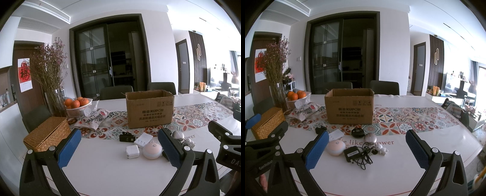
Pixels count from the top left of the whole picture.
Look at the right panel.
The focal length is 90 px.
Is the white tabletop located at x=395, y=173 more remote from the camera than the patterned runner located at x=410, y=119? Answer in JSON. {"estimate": false}
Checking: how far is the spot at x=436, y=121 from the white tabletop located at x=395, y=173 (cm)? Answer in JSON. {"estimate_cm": 45.4}
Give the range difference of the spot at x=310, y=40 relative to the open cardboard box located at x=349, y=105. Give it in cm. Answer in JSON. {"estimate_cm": 99.1}
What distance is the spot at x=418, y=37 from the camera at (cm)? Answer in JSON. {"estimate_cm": 240.1}
